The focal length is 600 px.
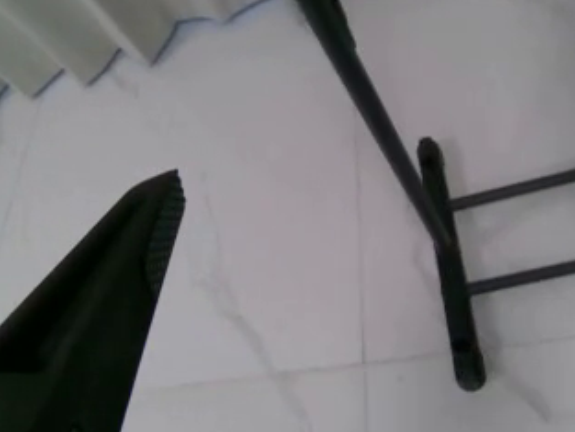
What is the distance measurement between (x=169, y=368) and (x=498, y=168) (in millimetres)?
624

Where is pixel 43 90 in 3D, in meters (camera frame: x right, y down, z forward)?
(-0.585, -0.303, 1.511)

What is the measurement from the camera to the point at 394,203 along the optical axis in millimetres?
965

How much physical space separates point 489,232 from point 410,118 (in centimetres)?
26.6

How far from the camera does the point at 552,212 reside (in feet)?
2.780

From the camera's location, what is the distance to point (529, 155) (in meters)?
0.903

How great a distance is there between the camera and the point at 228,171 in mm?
1145

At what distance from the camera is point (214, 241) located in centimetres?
108.3

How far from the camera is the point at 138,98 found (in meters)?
1.354

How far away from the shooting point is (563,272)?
802mm

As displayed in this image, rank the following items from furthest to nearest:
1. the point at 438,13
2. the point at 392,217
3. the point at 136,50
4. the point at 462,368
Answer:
the point at 136,50
the point at 438,13
the point at 392,217
the point at 462,368

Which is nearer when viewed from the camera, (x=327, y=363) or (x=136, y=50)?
(x=327, y=363)

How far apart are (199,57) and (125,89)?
0.613ft

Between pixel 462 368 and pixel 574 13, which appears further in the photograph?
pixel 574 13

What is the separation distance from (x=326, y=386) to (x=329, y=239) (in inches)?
9.30

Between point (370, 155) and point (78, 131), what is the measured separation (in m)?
0.704

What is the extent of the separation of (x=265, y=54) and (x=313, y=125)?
241 millimetres

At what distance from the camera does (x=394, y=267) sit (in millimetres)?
913

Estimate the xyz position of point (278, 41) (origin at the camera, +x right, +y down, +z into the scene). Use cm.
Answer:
(-1.8, -36.8, 126.3)

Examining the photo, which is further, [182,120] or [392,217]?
[182,120]

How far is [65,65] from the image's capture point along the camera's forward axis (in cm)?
139.1

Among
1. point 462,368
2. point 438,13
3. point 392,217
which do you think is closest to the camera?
point 462,368

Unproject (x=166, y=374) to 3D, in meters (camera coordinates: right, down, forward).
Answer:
(-0.195, 0.258, 1.008)
